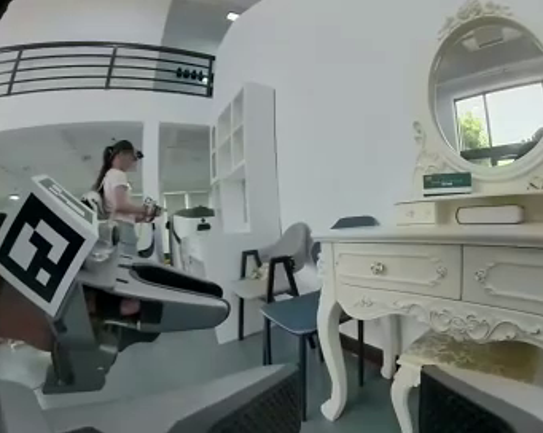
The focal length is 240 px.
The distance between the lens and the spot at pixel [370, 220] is 98.4cm.
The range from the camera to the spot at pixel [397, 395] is 49.1cm.
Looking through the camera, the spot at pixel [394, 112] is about 85.8cm away.
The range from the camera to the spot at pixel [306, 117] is 139.7cm.
